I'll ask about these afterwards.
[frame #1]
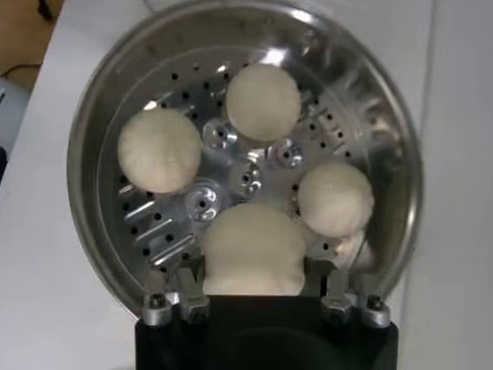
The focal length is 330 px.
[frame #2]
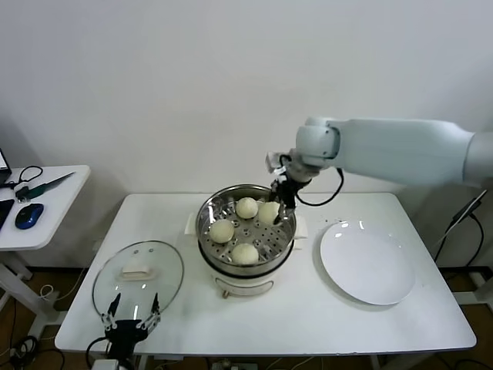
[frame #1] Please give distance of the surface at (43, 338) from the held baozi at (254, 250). 335 millimetres.
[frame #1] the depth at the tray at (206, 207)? 315 millimetres.
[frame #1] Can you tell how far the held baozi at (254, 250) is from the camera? 231 millimetres.
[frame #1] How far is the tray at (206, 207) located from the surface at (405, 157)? 187 millimetres.
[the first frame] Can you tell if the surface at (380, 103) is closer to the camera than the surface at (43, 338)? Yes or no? Yes.
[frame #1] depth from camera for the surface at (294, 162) 340 millimetres.
